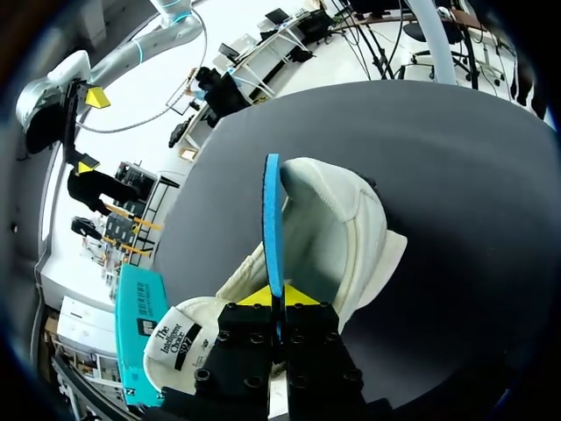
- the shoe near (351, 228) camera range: 0.095 metres
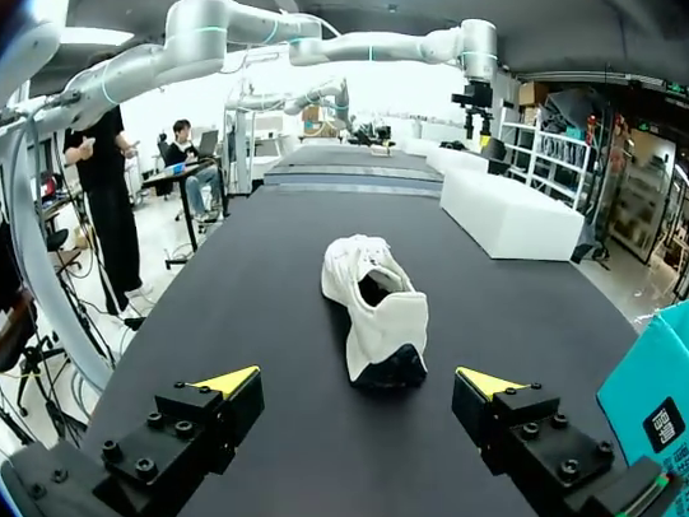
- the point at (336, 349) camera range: 0.325 metres
